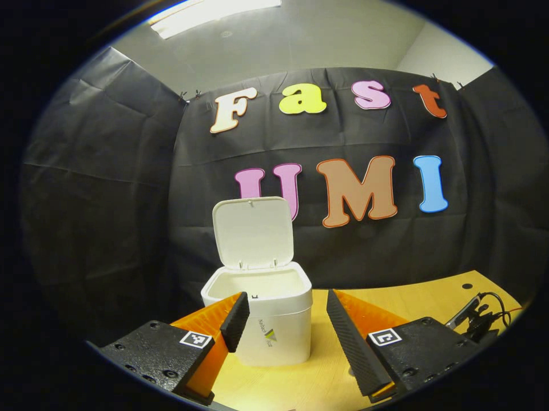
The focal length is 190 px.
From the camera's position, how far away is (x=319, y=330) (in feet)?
1.31

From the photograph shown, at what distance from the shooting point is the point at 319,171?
69.0cm

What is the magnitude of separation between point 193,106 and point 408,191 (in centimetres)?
130.6

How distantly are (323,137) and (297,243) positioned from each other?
523 mm

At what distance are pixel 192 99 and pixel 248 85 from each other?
1.400 feet

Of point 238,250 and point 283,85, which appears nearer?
point 238,250

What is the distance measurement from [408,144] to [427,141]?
0.11 metres

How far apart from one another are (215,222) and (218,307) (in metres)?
0.33

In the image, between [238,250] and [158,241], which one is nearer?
[238,250]

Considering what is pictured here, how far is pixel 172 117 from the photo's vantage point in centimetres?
84.6

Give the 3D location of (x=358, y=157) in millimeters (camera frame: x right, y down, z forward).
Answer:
(333, -220, 646)

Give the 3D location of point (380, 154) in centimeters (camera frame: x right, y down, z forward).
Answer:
(42.2, -23.8, 61.3)

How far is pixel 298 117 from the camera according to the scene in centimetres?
73.1

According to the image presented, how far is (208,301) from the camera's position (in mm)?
267

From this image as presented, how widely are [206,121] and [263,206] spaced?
0.81 meters

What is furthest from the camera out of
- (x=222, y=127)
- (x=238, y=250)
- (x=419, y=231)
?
(x=222, y=127)

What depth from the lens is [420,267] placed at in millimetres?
551

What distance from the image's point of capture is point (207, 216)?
2.770 feet

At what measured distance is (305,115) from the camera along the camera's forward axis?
2.369 feet

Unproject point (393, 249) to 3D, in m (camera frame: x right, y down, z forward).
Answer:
(0.482, 0.204, 0.604)

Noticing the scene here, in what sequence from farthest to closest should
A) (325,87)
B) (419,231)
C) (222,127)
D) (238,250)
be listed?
(222,127) → (325,87) → (419,231) → (238,250)

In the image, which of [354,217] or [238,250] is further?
[354,217]

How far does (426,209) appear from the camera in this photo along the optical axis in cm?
54.2
